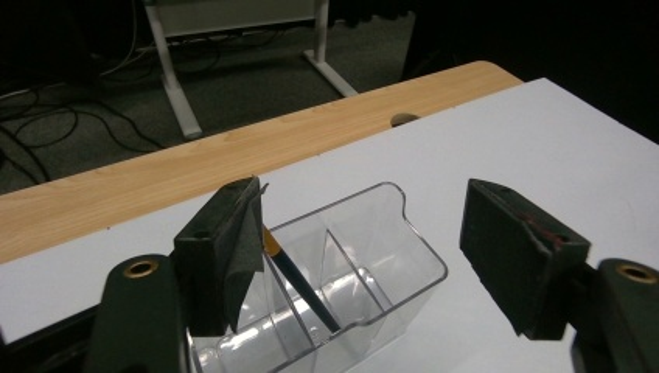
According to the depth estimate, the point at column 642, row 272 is 2.5 in from the camera.
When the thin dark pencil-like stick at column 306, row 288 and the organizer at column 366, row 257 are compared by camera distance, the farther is the organizer.
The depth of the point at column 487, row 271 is 3.5 in.
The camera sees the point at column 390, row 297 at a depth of 9.8 in.
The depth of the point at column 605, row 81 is 31.2 in.
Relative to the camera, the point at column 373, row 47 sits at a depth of 79.0 in.
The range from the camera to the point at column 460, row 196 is 13.1 in.
